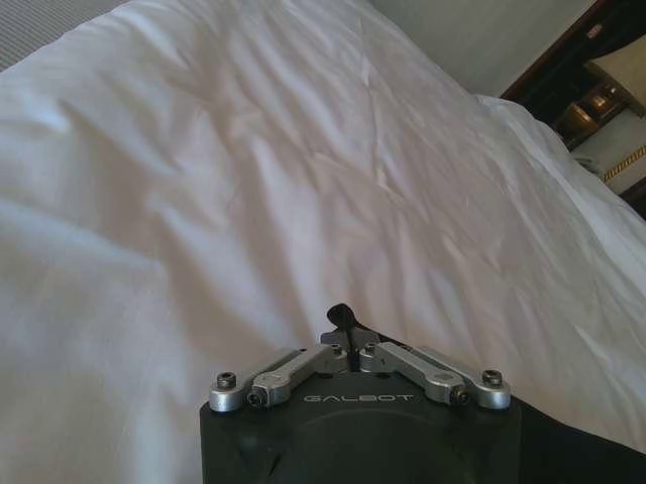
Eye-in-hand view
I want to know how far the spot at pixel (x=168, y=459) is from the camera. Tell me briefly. Around 0.15 m.
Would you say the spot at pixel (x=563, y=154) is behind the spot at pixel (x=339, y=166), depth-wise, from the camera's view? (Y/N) Y
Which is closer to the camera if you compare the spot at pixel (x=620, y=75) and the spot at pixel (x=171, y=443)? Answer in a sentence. The closer one is the spot at pixel (x=171, y=443).
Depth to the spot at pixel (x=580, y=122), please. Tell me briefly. Estimated at 2.30 m.
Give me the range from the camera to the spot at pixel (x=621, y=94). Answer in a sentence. I'd say 2.17 m.
